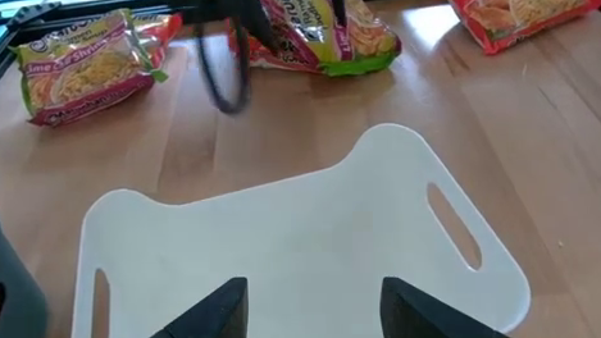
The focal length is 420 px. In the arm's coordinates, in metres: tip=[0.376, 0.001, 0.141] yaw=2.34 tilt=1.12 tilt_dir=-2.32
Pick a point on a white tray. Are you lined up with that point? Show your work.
White tray: pixel (283, 263)
Spot straight below the gripper: below the picture
Error right in the picture ~ -0.018 m
Error up in the picture ~ 0.119 m
Picture right, in the arm's axes = (cos(yaw), sin(yaw)) = (cos(2.34), sin(2.34)) = (-0.696, 0.718)
Picture up, in the arm's axes = (-sin(yaw), cos(yaw)) = (-0.718, -0.696)
Move = error right * picture right + error up * picture up = -0.018 * (-0.696, 0.718) + 0.119 * (-0.718, -0.696) = (-0.073, -0.096) m
Goal = tip + move = (0.376, 0.001) + (-0.073, -0.096) = (0.303, -0.095) m
Distance to move = sqrt((-0.073)**2 + (-0.096)**2) = 0.121 m
Lined up (within 0.02 m)? 0.121 >= 0.02, so no
